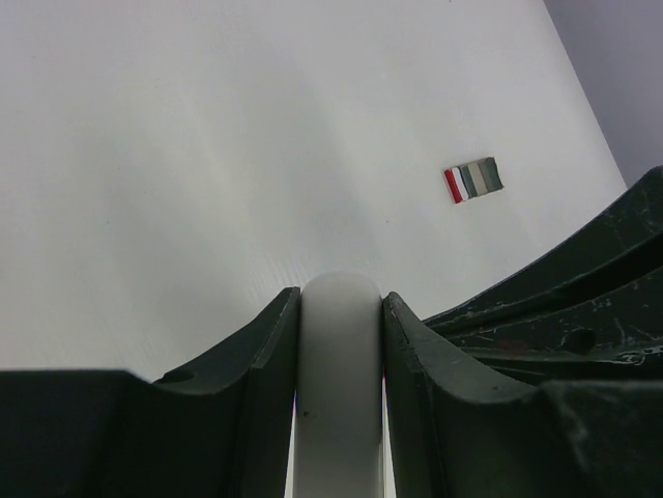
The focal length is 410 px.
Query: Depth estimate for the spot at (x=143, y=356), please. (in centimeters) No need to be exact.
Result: 28 centimeters
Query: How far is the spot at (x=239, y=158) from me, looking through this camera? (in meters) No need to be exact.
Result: 0.34 meters
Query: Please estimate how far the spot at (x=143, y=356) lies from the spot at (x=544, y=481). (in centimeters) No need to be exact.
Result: 29 centimeters
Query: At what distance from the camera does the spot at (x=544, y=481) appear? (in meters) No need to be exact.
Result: 0.04 meters
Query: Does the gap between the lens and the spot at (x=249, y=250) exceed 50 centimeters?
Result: no
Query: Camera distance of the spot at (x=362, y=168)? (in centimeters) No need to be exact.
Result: 39 centimeters
